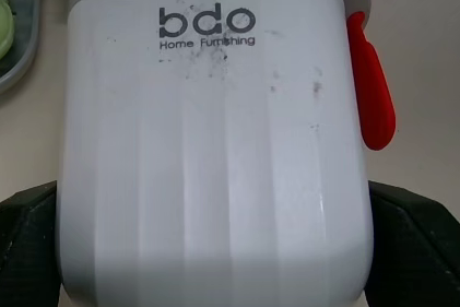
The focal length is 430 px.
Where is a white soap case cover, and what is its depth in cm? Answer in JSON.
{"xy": [211, 180], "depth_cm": 7.3}
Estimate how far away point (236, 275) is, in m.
0.069
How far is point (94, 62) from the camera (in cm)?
8.4
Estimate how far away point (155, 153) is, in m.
0.076
